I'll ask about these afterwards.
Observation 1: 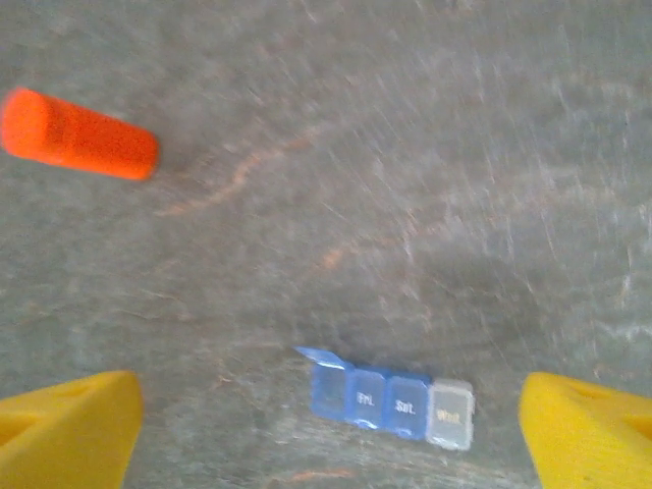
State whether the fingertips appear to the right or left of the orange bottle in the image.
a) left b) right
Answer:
b
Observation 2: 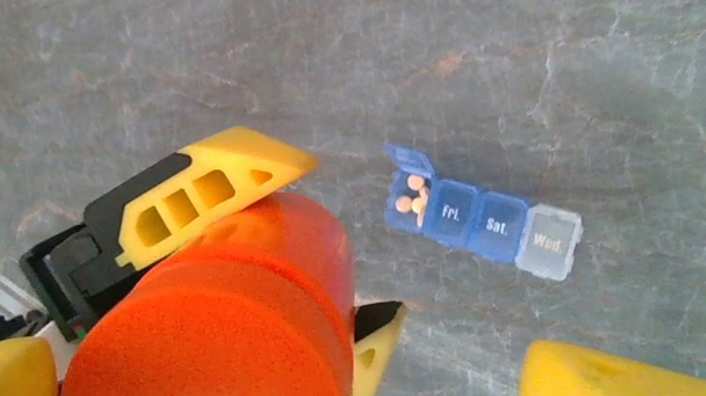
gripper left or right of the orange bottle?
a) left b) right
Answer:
b
